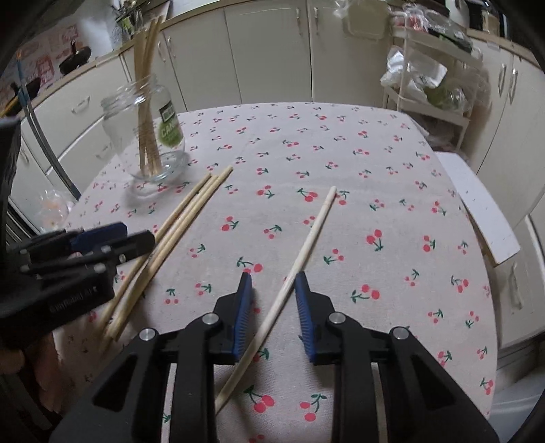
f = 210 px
The pale chopstick located at (309, 241) and the spot at (282, 277) are 3 cm apart.
A string stretched from the jar located at (145, 136) to the spot at (121, 137) would measure 3 cm.
As far as I can tell, the jar located at (145, 136) is 17 cm from the camera.
The spot at (278, 100) lies at a distance from the spot at (251, 235) of about 101 cm.
Of the pale chopstick located at (309, 241) and the spot at (265, 57), the more distant from the viewpoint is the spot at (265, 57).
